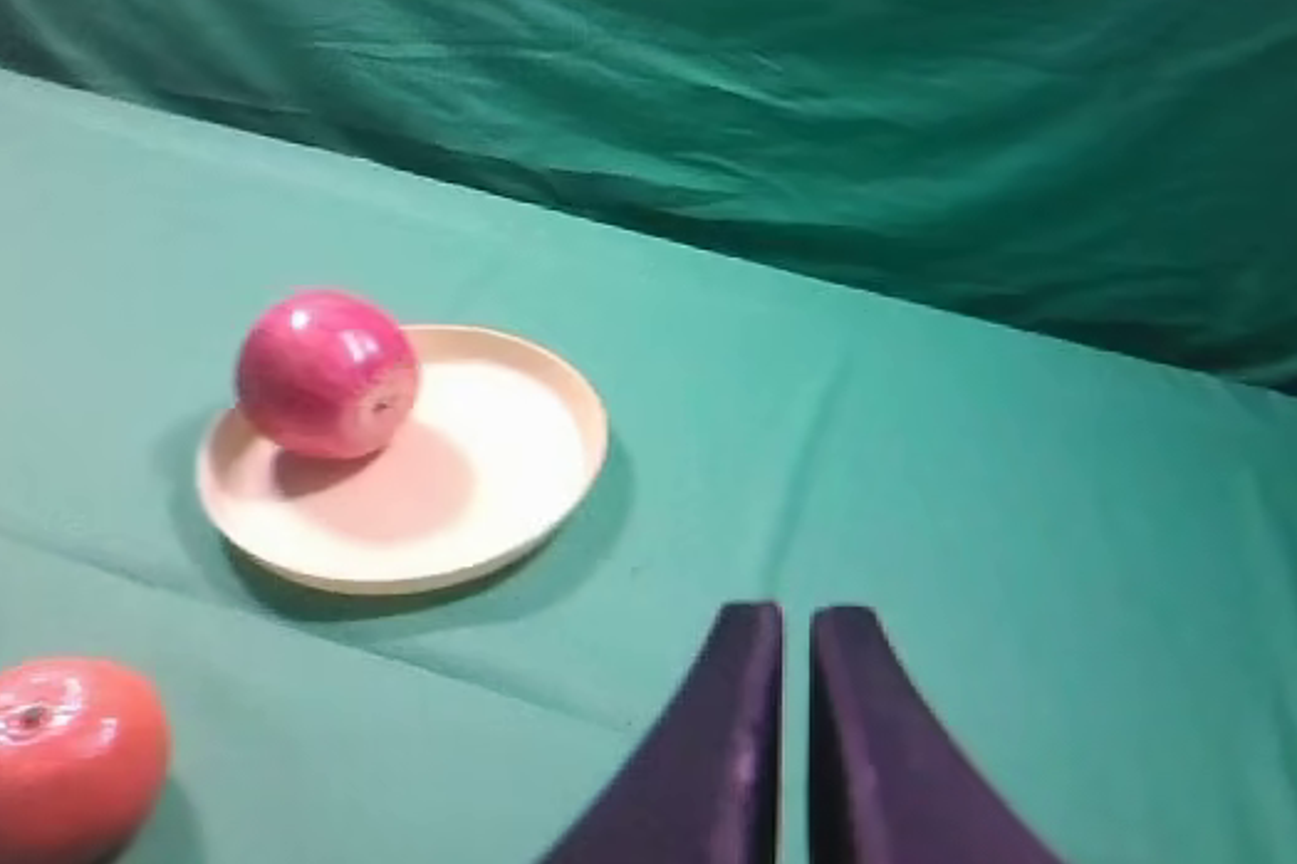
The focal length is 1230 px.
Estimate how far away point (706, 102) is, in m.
0.789
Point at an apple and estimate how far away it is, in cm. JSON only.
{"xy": [327, 372], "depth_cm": 56.0}
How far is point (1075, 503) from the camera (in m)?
0.642
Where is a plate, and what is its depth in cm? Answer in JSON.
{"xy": [493, 491], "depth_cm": 59.7}
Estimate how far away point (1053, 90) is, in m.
0.721
